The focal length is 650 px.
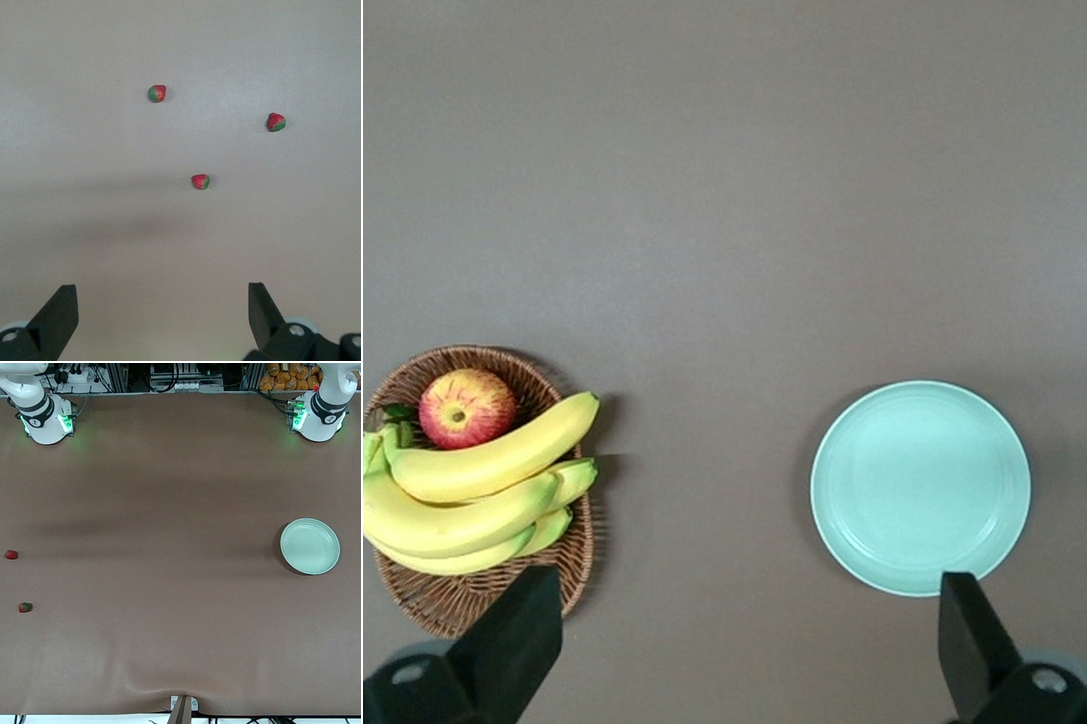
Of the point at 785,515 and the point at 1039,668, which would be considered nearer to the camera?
the point at 1039,668

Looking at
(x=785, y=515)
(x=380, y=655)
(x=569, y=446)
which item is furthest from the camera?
(x=380, y=655)

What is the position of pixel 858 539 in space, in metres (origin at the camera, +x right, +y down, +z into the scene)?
(0.125, 0.167, 0.595)

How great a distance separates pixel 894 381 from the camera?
591 millimetres

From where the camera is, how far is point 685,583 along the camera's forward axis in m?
0.624

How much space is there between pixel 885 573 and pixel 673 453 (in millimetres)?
229

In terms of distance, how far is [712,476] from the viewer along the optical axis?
61.5 cm

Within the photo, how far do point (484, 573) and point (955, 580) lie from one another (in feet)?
1.941

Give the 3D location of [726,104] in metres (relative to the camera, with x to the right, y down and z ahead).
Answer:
(0.003, -0.237, 0.595)

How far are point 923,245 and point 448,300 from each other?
44.8cm

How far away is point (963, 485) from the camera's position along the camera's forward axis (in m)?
0.581

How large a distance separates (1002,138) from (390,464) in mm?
608

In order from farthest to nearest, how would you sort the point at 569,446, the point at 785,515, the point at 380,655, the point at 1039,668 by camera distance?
1. the point at 380,655
2. the point at 785,515
3. the point at 569,446
4. the point at 1039,668

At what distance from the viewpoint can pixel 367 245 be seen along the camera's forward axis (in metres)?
0.642

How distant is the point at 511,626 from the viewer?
0.128 metres

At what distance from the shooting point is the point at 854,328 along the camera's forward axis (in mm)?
592

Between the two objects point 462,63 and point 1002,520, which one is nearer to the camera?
point 1002,520

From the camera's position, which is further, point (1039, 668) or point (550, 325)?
point (550, 325)

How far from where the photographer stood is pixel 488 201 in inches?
24.64

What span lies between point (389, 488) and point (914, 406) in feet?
1.494

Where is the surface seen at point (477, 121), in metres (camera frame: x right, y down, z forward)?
(-0.228, -0.223, 0.623)

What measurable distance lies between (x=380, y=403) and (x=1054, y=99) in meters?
0.672

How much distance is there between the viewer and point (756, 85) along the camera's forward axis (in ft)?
1.939
